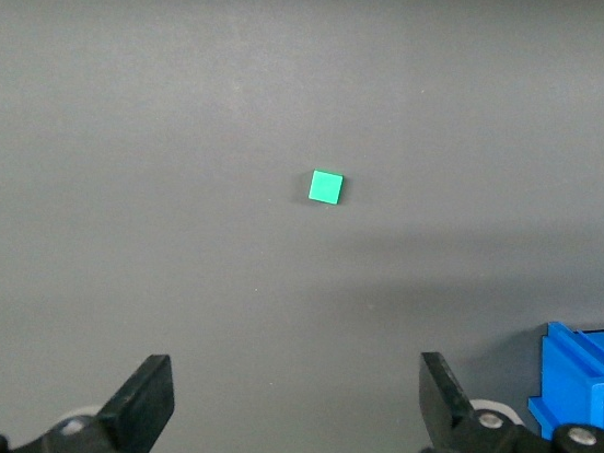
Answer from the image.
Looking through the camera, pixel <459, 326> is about 58.0 centimetres away.
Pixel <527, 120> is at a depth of 51.8 centimetres.
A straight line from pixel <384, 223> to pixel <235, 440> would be 39.4 centimetres long.
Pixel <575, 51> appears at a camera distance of 49.8 centimetres.
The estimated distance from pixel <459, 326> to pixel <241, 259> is 31.5 centimetres.
